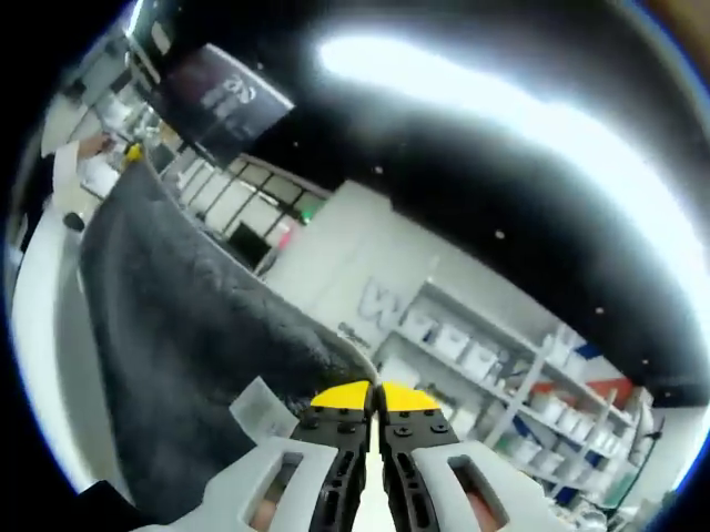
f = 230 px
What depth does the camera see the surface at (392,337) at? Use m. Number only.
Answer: 2.637
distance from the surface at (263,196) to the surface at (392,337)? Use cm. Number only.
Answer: 358.2
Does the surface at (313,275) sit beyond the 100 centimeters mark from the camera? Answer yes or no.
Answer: Yes.
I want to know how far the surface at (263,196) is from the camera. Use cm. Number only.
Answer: 411.3
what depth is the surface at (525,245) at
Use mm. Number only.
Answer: 2140
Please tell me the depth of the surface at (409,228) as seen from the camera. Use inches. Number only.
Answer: 120.3
